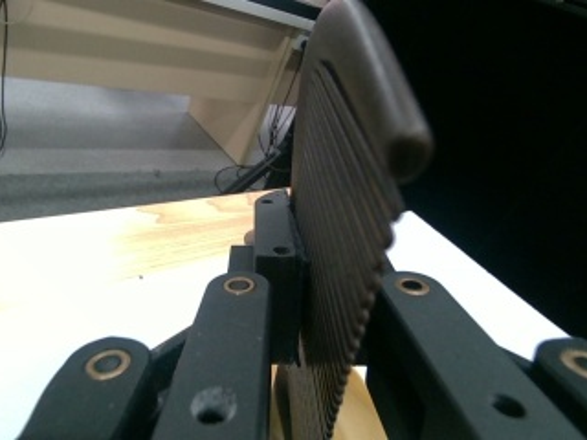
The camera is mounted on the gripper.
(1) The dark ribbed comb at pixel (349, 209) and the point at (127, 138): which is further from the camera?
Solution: point at (127, 138)
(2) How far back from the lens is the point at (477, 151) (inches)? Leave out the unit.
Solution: 45.4
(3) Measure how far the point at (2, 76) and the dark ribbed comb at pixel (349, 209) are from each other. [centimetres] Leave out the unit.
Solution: 143.0
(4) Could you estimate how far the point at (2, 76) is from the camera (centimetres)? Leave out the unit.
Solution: 111.1
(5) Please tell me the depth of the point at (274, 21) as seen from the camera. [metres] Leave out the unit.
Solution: 1.559
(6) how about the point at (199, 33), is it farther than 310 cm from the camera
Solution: no
